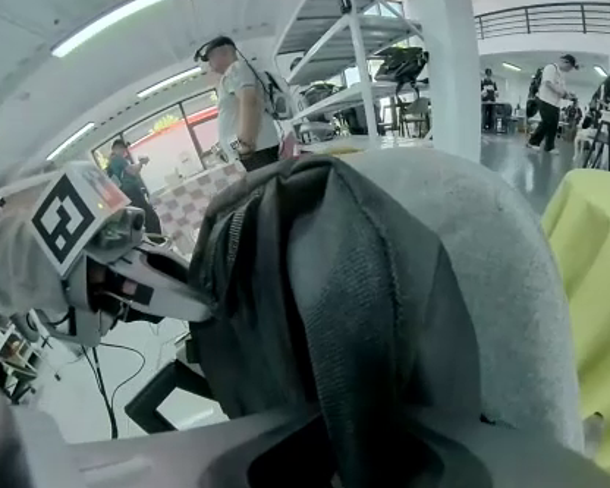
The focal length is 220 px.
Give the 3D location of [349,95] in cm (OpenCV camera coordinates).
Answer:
(24.6, -96.3, 131.9)

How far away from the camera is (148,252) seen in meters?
0.229

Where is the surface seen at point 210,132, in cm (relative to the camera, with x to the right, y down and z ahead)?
(-230.4, -268.8, 518.4)

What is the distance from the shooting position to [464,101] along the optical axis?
1.005 metres

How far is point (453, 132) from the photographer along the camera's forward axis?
1098 millimetres

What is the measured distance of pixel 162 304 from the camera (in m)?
0.183

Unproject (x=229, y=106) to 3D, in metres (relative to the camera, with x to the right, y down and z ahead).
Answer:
(-0.533, -0.939, 1.445)

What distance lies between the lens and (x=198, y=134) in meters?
5.146

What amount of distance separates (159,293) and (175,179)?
6.431 feet

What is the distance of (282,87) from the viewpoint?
1.509 metres

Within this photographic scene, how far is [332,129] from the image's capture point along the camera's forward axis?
2642mm

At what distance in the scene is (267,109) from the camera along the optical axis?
1.510 meters

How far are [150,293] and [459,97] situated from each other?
5.124 feet

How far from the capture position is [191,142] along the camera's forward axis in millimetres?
5119
